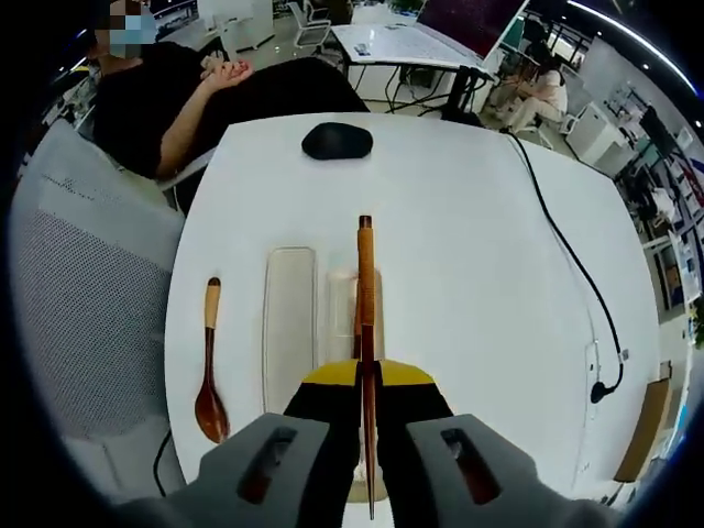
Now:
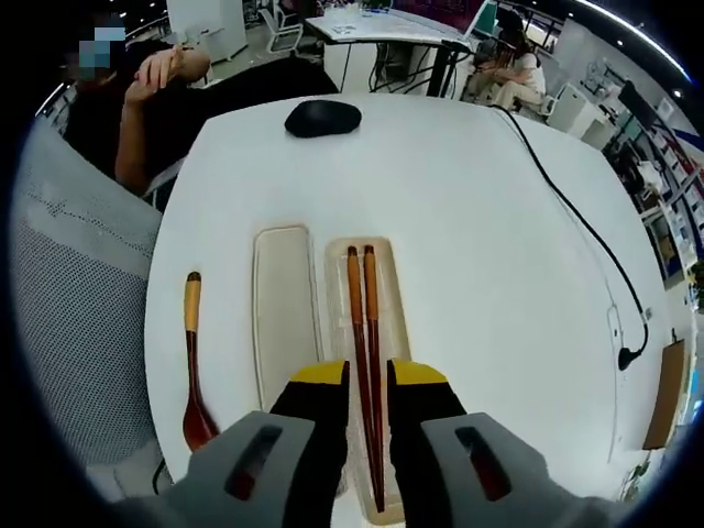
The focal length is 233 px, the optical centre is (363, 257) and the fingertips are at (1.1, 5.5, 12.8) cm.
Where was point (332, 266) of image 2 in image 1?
[332, 289]
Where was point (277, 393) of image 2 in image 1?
[289, 393]
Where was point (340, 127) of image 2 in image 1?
[352, 152]
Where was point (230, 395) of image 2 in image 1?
[238, 385]
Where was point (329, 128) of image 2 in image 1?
[342, 152]
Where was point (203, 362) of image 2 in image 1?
[218, 354]
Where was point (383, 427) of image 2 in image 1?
[373, 428]
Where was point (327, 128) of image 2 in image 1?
[340, 152]
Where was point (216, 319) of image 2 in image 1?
[231, 320]
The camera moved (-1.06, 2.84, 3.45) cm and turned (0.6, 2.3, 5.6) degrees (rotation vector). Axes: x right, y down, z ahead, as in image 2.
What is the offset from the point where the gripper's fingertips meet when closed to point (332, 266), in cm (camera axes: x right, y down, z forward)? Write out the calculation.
Match in image 1: (332, 289)
Lens distortion: small
With the camera's turn undone = (332, 289) rotated by (-0.6, -2.3, -5.6) degrees = (326, 295)
Parallax in y = 295 - 266 = 29 px
Pixels from centre = 295 - 257 = 38 px
Depth = (focal length · move down - pixels from centre · move ahead) / parallax = (233 · 2.84 - 38 · 3.45) / 29 = (661.72 - 131.1) / 29 = 530.62 / 29 = 18.3 cm
Right of the camera = (x - centre x) · depth / focal length = (332 - 363) · 18.3 / 233 = -2.4 cm
Down from the camera = (y - centre y) · depth / focal length = (266 - 257) · 18.3 / 233 = 0.7 cm
Offset = (right, down, depth) - fingertips = (-2.4, 0.7, 18.3) - (1.1, 5.5, 12.8) = (-3.5, -4.8, 5.5) cm
If I closed now, would that point be between the fingertips? no
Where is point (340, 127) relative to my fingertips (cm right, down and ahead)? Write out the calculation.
Match in image 1: (352, 152)
Lens distortion: too large to triangulate
Depth ≈ 26.2 cm
Right of the camera ≈ -3.0 cm
Down from the camera ≈ -16.5 cm
Offset = (right, down, depth) - fingertips = (-3.0, -16.5, 26.2) - (1.1, 5.5, 12.8) = (-4.1, -22.0, 13.4) cm
If I closed now, would that point be between the fingertips? no
